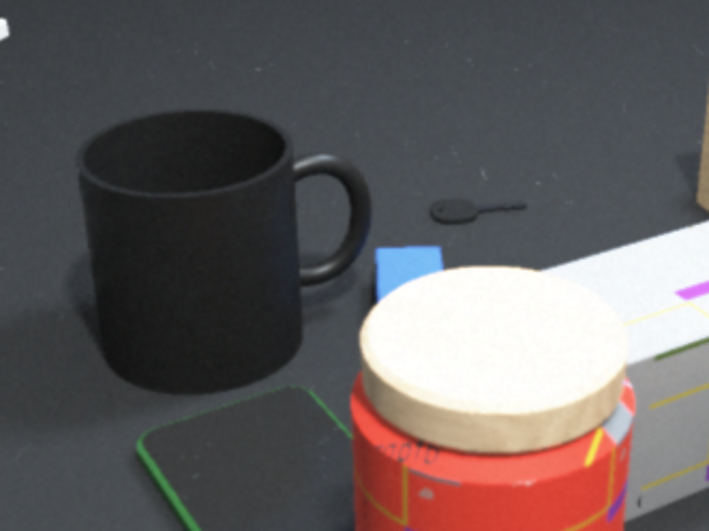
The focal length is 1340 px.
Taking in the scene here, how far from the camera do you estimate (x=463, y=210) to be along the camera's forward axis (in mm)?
707

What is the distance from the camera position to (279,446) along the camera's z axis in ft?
1.720

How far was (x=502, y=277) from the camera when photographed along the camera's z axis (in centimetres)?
35.3

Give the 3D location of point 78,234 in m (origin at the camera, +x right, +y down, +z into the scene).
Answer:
(-0.141, -0.016, 0.702)

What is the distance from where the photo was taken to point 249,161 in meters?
0.605

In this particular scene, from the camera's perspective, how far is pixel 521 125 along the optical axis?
32.00 inches

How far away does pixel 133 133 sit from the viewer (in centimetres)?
59.6

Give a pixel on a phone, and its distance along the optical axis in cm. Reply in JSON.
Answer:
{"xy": [273, 525], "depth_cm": 48.3}

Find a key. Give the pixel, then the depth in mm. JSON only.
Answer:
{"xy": [465, 210], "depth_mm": 707}

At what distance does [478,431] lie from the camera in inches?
12.04

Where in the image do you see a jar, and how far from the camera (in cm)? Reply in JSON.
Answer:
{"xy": [489, 527], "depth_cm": 31.5}

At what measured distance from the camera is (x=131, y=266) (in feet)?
1.793

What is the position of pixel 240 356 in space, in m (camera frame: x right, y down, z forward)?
(-0.047, 0.038, 0.568)
